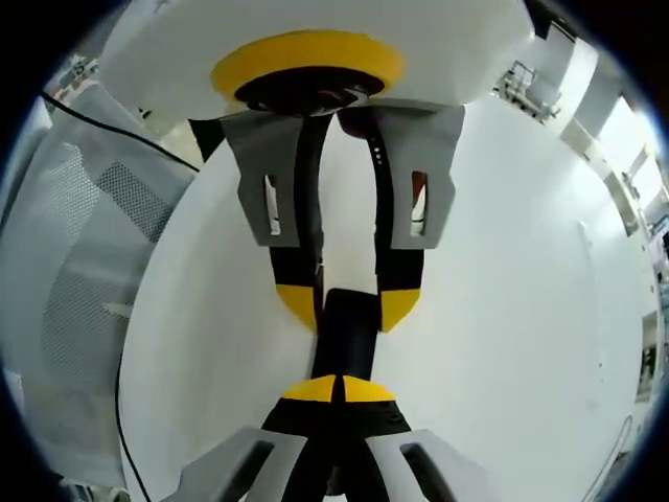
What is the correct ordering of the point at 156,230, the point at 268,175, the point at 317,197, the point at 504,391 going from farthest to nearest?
the point at 156,230 → the point at 504,391 → the point at 317,197 → the point at 268,175

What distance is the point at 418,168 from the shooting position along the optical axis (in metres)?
0.072

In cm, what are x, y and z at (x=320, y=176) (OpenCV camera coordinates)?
(-1.6, -8.9, 20.1)

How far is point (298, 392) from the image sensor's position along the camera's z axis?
7.9 cm

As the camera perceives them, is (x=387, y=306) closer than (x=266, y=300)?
Yes

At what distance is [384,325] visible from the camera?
0.412 feet

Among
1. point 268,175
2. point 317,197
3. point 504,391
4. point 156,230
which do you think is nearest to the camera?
point 268,175

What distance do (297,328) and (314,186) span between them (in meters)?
0.099

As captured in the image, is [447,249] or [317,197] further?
[447,249]

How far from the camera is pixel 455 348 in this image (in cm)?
14.1

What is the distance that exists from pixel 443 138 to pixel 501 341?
0.166 meters

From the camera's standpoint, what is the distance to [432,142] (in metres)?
0.064

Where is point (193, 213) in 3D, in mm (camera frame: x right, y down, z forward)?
(-149, -56, 190)

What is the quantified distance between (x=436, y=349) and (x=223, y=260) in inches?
7.22

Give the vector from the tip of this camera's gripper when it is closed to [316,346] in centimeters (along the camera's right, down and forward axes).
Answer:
(-2.6, -0.1, 1.8)

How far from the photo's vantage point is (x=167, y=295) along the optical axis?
0.158 m

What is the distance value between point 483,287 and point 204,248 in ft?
0.813

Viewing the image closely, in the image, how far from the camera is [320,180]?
199 millimetres

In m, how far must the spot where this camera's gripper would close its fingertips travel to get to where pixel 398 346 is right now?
0.036

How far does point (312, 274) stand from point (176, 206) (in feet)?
0.735

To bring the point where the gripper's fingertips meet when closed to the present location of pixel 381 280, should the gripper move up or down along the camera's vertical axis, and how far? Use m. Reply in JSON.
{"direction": "up", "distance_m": 0.049}

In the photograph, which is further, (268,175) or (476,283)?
(476,283)

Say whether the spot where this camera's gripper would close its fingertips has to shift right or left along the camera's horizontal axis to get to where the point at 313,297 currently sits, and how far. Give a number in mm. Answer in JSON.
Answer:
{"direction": "left", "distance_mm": 24}

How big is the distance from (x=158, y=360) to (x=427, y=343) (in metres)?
0.226

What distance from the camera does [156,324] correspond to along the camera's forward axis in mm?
148

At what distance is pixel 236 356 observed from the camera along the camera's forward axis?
5.58 inches

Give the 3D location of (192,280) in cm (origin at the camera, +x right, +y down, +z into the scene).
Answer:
(-12.6, 1.1, 16.3)
